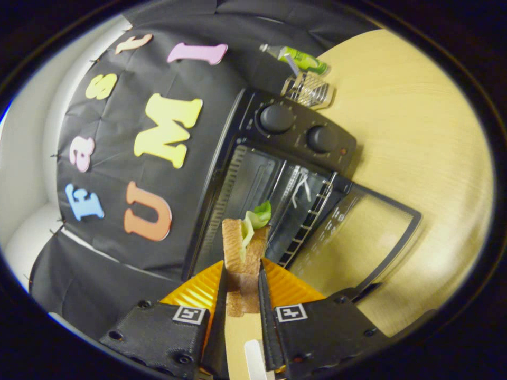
Q: Which one is more in the foreground, the black toaster oven at pixel (285, 137) or the black cloth wall at pixel (122, 211)?
A: black toaster oven
Q: From the camera's point of view, is point (268, 96) or point (110, 216) farther away?
A: point (110, 216)
Q: I'd like to know which is nearer the camera: point (106, 254) or point (137, 104).
A: point (137, 104)
Q: Estimate the true distance between point (137, 104) and point (348, 143). Use inches.
A: 35.2
Q: is point (348, 143) closer than 3.7 inches to the camera
Yes or no?
A: No
Q: Compare point (191, 192) with point (231, 147): which one is closer to the camera?
A: point (231, 147)
Q: Between the black cloth wall at pixel (122, 211) and the black toaster oven at pixel (285, 137), what's the distance? Use inches.
A: 35.6
